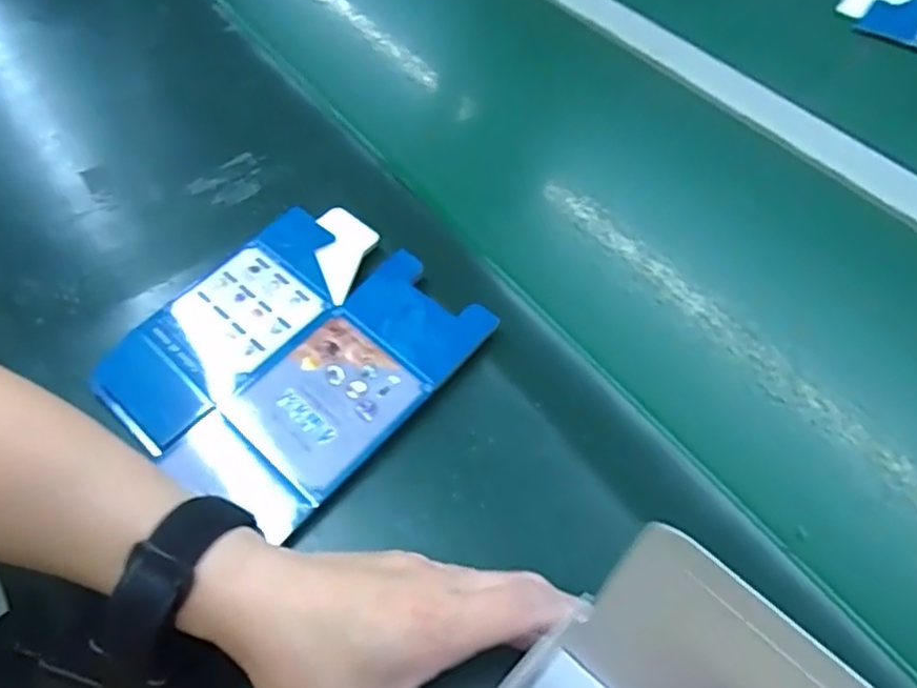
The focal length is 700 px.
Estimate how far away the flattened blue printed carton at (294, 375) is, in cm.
40.9
